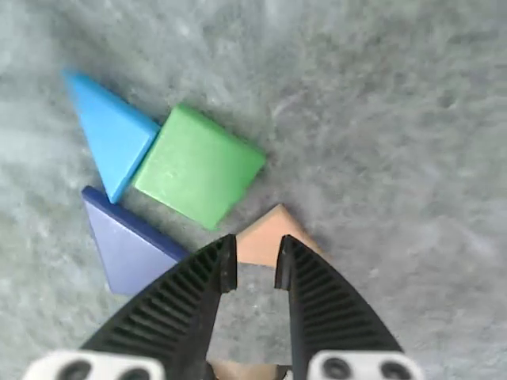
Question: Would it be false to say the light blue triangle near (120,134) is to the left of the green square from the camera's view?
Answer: no

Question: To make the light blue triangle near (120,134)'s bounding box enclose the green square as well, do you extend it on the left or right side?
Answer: right

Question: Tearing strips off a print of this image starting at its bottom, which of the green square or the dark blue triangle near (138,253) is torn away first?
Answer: the dark blue triangle

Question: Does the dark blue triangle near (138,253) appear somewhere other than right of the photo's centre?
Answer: yes

